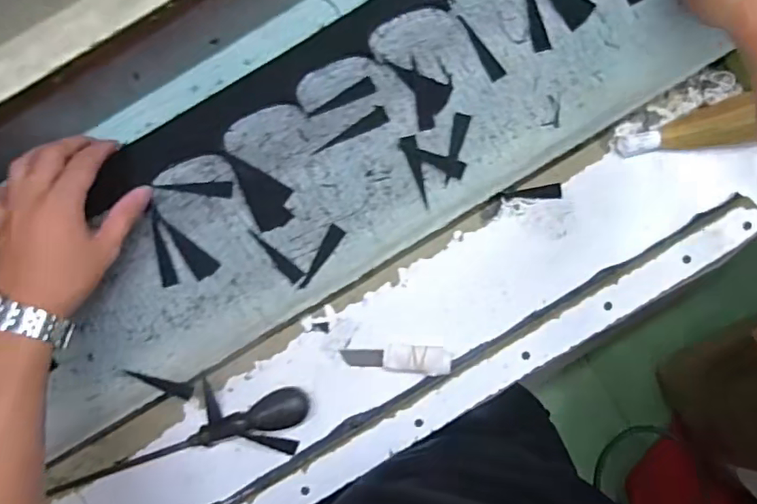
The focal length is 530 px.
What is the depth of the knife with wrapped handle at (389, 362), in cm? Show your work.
Edges: (340, 351), (452, 363)
Actual size: about 11.0 cm
Size in pixels = sqrt((452 - 340)^2 + (363 - 351)^2) = 113 px
Depth = focal length * actual size / size in pixels = 530 * 11.0 / 113 = 51.6 cm
